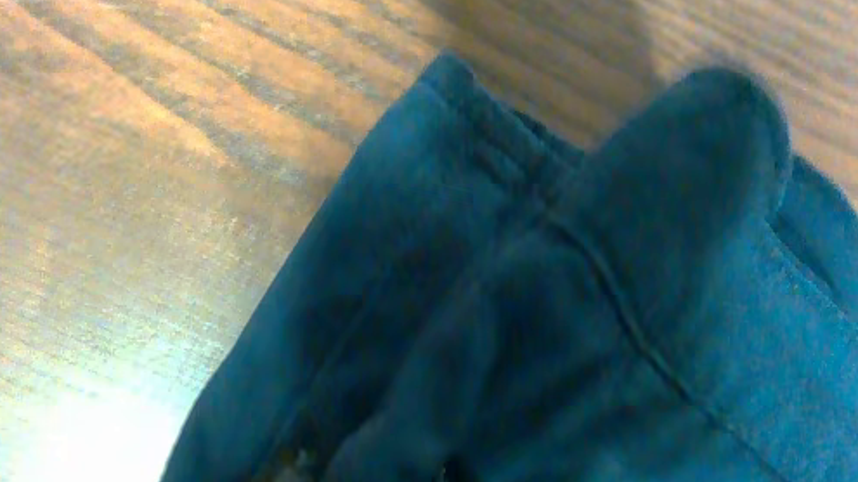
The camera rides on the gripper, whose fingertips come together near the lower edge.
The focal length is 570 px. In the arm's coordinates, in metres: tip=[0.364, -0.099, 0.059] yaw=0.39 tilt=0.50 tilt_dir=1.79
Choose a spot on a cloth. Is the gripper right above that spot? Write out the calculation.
Cloth: at (598, 326)
Going straight down, the gripper lands at: (342, 406)
Gap right in the image: about 0.074 m
Gap up in the image: about 0.022 m
Image right, in the arm's axes = (cos(yaw), sin(yaw)) = (cos(0.39), sin(0.39)) = (0.925, 0.380)
Image up, in the arm's axes = (-sin(yaw), cos(yaw)) = (-0.380, 0.925)
Move = gap right * image right + gap up * image up = 0.074 * (0.925, 0.380) + 0.022 * (-0.380, 0.925) = (0.060, 0.048) m
Goal = tip + move = (0.364, -0.099) + (0.060, 0.048) = (0.424, -0.051) m
Length of the move = sqrt(0.060^2 + 0.048^2) = 0.077 m
Lined up (within 0.02 m)? 0.077 >= 0.02, so no
